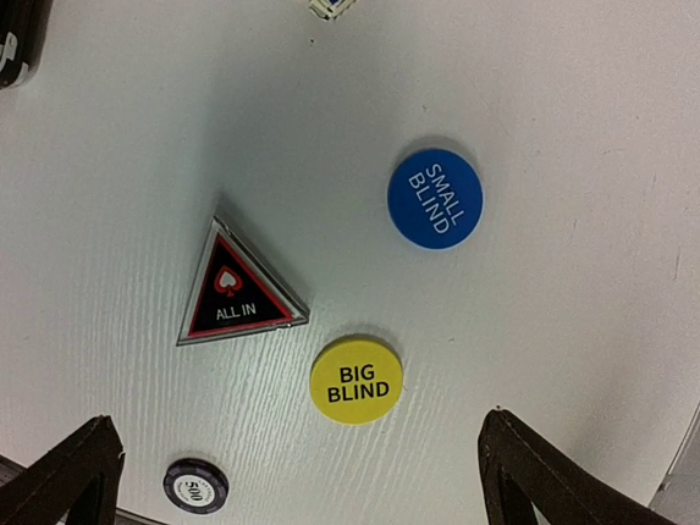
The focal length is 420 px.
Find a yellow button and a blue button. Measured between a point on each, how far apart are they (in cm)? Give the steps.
Yellow button: at (356, 380), depth ~ 20.9 cm
Blue button: at (435, 198), depth ~ 20.2 cm
Gap across the image ~ 10.2 cm
Depth gap = 20.9 - 20.2 = 0.7 cm
Distance = sqrt(gap across the image**2 + depth gap**2) = sqrt(10.2**2 + 0.7**2) = 10.2 cm
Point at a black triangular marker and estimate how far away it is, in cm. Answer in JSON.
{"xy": [236, 292], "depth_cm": 20.6}
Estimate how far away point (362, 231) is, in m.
0.209
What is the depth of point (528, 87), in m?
0.200
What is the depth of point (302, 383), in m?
0.215
